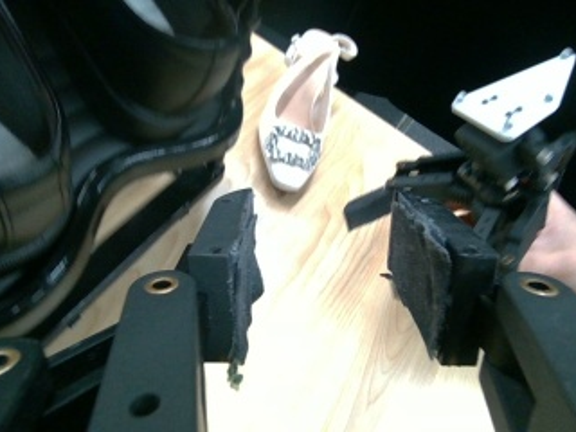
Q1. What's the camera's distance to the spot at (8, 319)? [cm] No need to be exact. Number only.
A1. 19

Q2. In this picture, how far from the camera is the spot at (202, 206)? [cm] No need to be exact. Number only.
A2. 38

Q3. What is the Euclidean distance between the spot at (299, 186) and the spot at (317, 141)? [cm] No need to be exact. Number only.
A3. 6

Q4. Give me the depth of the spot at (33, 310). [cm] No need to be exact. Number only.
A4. 19

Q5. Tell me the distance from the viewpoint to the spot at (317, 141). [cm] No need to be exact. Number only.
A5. 42

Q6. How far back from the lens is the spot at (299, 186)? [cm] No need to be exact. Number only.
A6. 40

